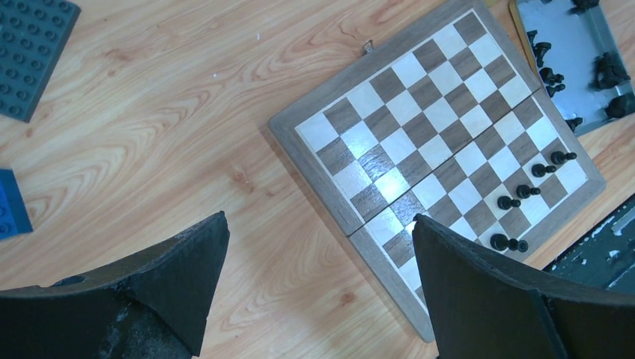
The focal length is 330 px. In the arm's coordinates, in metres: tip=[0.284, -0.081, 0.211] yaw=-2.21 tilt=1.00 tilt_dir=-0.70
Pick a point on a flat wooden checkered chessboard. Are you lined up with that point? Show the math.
Flat wooden checkered chessboard: at (419, 97)
Going straight down, the gripper lands at: (299, 217)
Gap right in the image ≈ 0.125 m
Gap up in the image ≈ 0.132 m
Image right, in the arm's axes = (cos(yaw), sin(yaw)) = (cos(-2.21), sin(-2.21)) = (-0.597, -0.803)
Image up, in the arm's axes = (-sin(yaw), cos(yaw)) = (0.803, -0.597)
Move = gap right × image right + gap up × image up = 0.125 × (-0.597, -0.803) + 0.132 × (0.803, -0.597) = (0.031, -0.179) m
New position = tip + move = (0.284, -0.081) + (0.031, -0.179) = (0.315, -0.260) m
Length of the move = √(0.031² + (-0.179)²) = 0.182 m
Lined up (within 0.02 m)? 0.182 ≥ 0.02, so no
